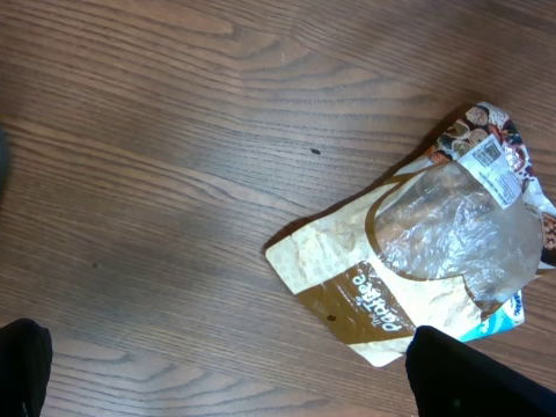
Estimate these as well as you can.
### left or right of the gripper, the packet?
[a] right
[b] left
a

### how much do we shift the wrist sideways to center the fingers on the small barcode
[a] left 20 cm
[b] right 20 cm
b

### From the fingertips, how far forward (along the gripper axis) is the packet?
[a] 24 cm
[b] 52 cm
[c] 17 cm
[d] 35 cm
c

